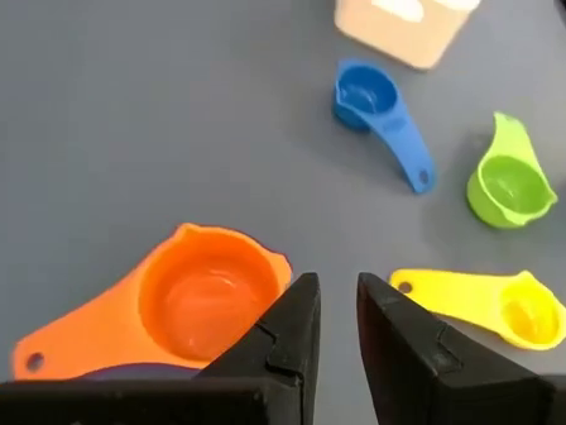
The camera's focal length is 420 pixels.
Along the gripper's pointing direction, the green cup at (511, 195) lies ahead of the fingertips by 263 millimetres.
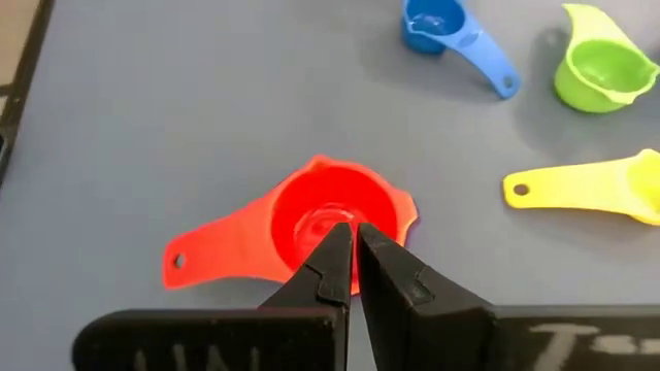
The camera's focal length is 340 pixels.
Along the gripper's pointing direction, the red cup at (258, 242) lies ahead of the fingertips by 66 millimetres.
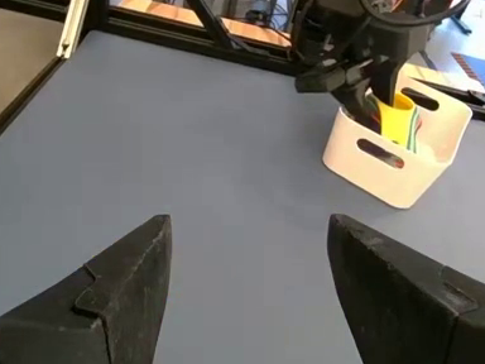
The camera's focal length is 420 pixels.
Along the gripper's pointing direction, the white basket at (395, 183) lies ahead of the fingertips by 344 millimetres.
